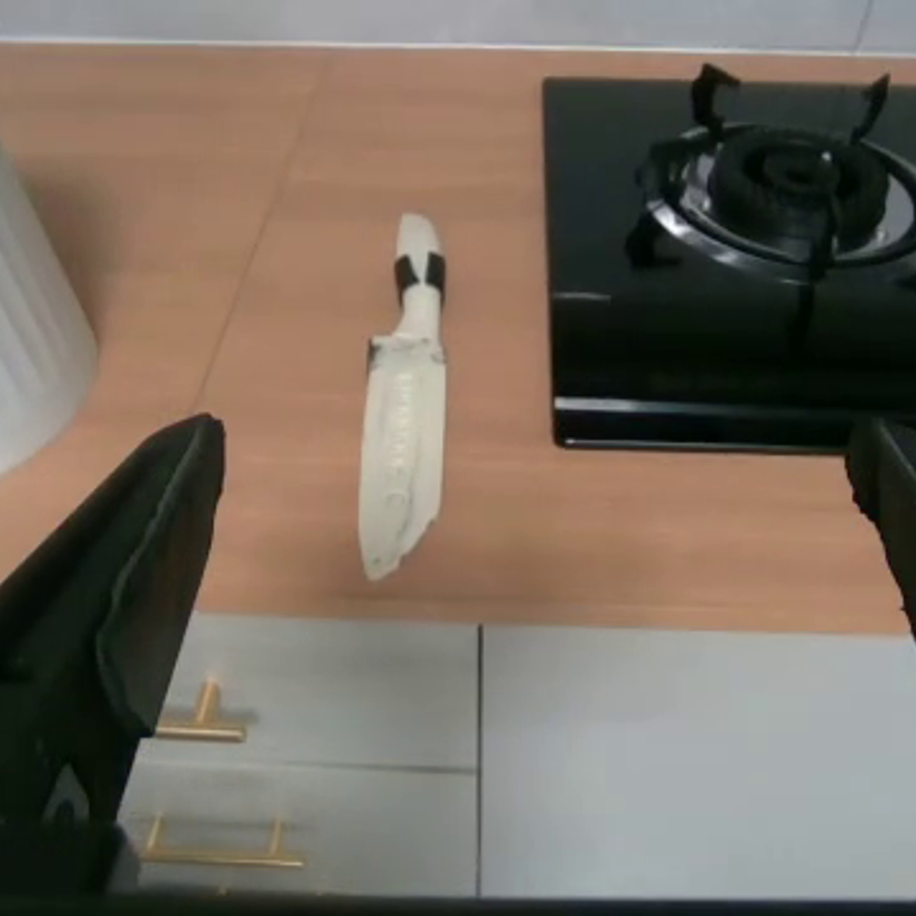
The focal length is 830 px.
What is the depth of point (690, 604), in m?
0.369
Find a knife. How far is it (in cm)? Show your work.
Location: (400, 459)
Endpoints: (367, 395), (443, 399)
Apparent size = √((443 - 367)² + (399 - 395)²) = 76 px
Actual size ≈ 3.9 cm
Depth = focal length × actual size / apparent size = 830 × 3.9 / 76 = 42.6 cm
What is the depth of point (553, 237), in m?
0.523
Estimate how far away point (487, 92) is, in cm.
64.4
